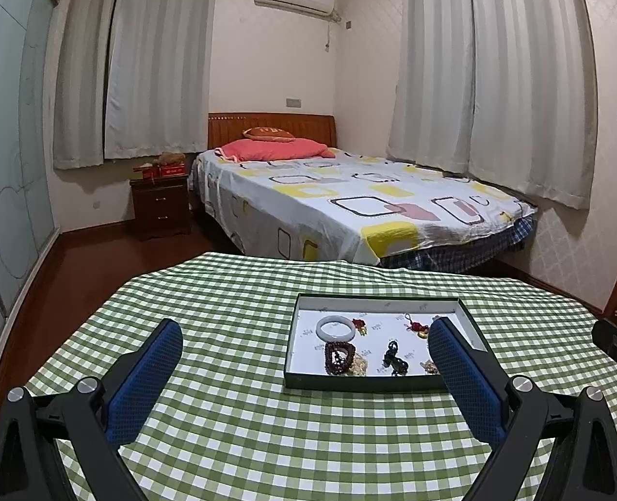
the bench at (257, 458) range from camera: 28.6 centimetres
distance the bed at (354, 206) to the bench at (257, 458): 86.1 centimetres
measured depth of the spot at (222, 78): 230.4 centimetres
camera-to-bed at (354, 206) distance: 101.8 centimetres
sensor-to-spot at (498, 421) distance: 6.0 centimetres
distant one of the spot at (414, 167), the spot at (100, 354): the spot at (414, 167)
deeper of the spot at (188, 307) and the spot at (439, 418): the spot at (188, 307)
